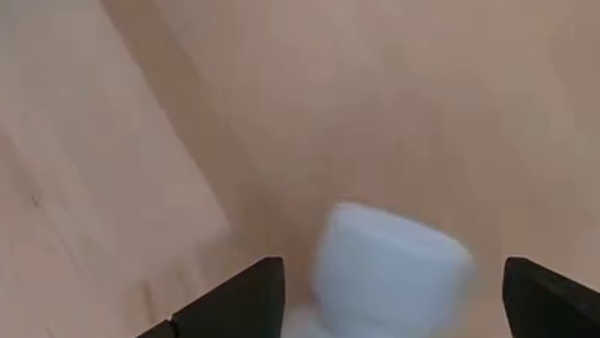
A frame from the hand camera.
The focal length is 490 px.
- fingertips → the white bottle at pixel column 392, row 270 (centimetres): 1
